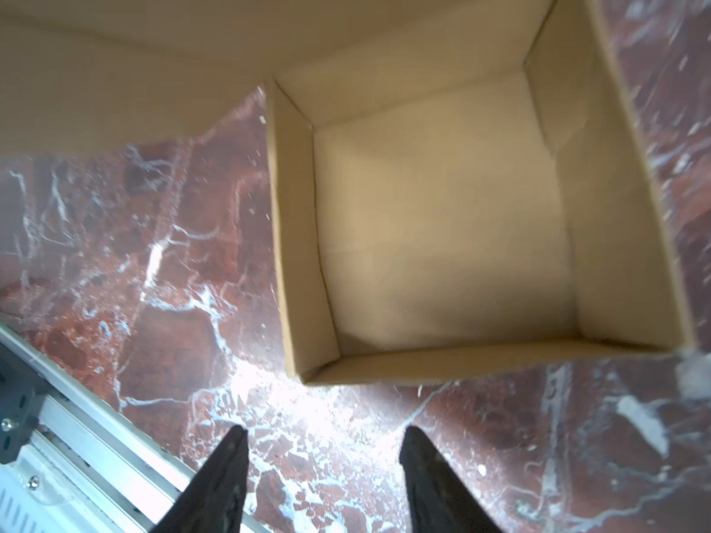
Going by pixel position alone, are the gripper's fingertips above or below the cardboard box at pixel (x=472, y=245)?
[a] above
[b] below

[b] below

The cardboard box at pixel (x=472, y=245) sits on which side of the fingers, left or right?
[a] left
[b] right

[b] right

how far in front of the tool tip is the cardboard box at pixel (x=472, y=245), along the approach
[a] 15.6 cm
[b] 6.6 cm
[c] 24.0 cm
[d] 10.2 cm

[d] 10.2 cm

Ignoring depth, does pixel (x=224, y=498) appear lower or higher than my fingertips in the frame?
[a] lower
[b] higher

[a] lower

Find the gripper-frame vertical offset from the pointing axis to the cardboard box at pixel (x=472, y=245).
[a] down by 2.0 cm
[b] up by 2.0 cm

[b] up by 2.0 cm

